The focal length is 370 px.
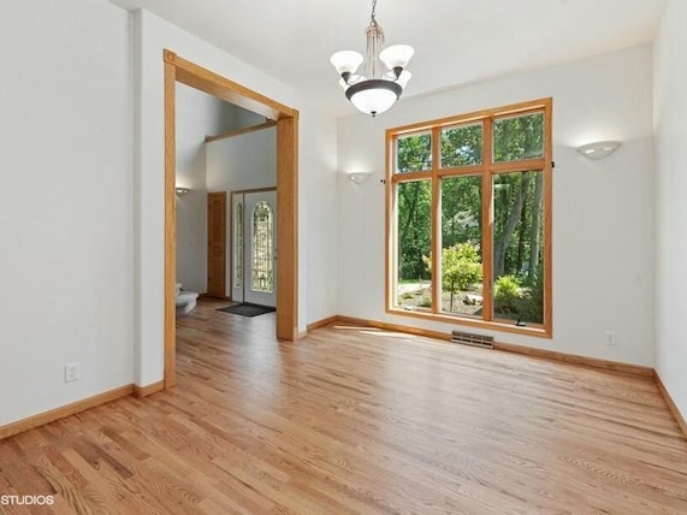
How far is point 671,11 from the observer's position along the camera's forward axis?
268cm

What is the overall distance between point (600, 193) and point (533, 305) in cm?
131

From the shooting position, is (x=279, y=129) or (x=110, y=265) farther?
(x=279, y=129)

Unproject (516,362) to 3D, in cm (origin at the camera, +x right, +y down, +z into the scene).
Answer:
(176, 107, 378)

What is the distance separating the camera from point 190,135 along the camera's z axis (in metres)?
7.62

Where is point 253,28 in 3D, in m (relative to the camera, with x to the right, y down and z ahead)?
(-0.76, -1.91, 3.06)

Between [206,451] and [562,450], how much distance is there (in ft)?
6.90

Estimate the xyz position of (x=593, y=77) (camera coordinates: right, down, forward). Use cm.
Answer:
(243, -175, 363)

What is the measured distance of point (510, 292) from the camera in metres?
4.25

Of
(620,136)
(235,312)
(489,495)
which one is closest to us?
(489,495)

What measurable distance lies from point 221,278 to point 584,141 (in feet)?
20.9

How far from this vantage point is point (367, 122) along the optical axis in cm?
508

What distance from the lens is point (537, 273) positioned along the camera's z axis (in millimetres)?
4067

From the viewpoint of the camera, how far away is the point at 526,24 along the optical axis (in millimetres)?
3067

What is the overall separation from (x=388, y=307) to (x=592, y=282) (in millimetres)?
2333

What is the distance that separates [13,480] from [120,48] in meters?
2.89

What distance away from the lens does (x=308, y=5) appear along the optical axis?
275 cm

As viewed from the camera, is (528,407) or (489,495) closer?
(489,495)

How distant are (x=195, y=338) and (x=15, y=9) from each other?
11.2ft

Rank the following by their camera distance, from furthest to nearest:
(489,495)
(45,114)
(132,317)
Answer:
1. (132,317)
2. (45,114)
3. (489,495)

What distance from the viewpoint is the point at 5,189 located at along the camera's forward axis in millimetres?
2215

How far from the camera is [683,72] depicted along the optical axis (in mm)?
2402

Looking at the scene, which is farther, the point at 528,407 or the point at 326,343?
the point at 326,343
